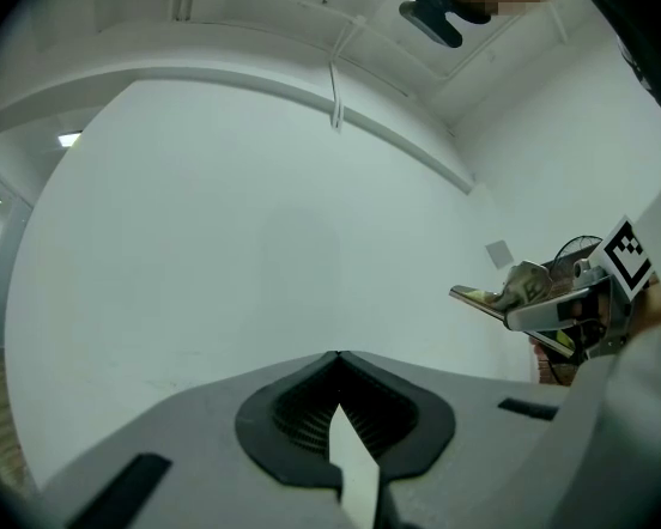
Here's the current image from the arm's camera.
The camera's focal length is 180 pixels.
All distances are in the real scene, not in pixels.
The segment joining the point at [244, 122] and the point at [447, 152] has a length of 1.460 meters.
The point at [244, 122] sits 0.507 meters from the camera.
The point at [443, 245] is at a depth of 0.775 meters.
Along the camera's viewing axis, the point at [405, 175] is 0.819 meters out.
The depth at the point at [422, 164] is 0.965 meters.
